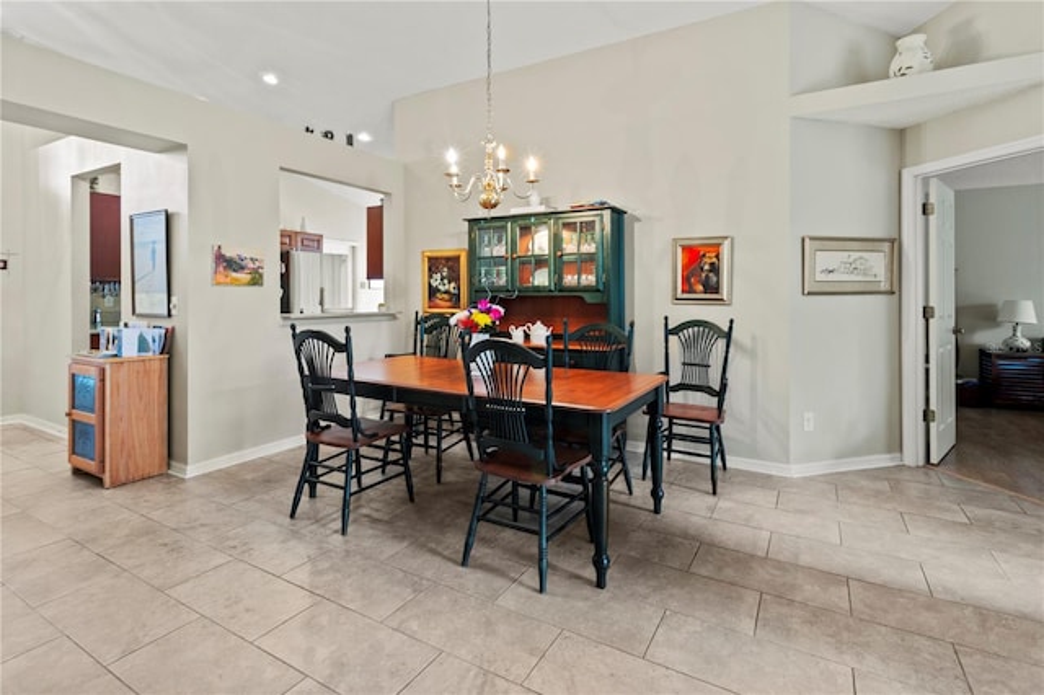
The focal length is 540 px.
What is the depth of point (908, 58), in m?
3.561
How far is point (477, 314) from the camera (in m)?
3.031
